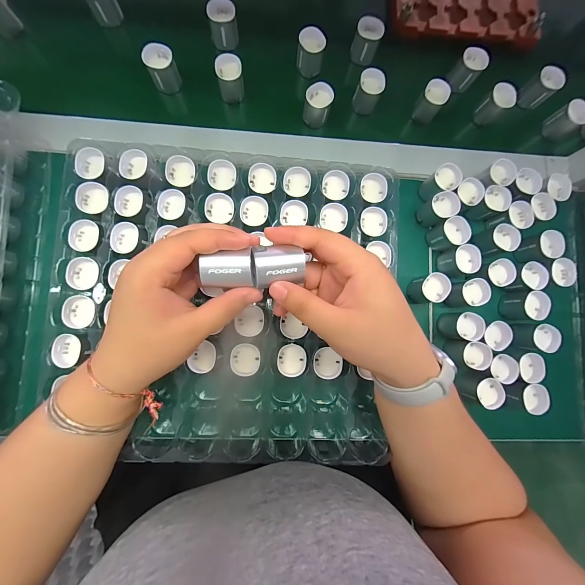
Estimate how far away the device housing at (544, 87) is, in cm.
36.1
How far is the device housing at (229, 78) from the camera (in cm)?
32.9
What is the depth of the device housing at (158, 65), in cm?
32.1
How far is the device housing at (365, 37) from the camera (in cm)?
34.6
